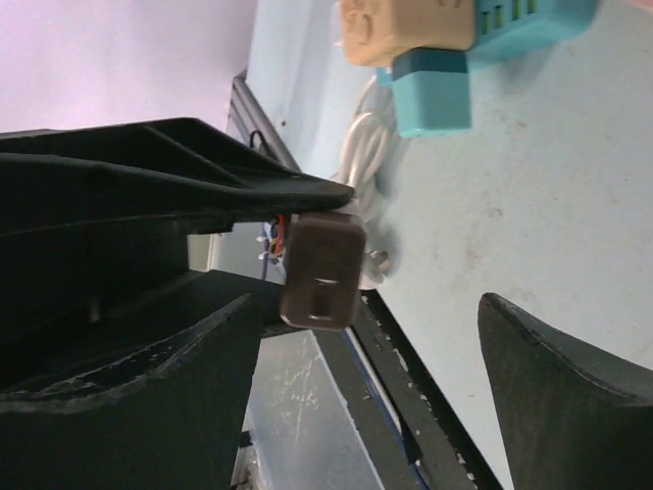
Determine the axial distance between the fingertips and the teal plug block at 429,70. (Unit: m) A rough figure will do. Leave out the unit.
Answer: 0.14
My fingers vs the teal plug block at 429,70: how far apart, left to right in m? A rough figure will do.
Answer: 0.03 right
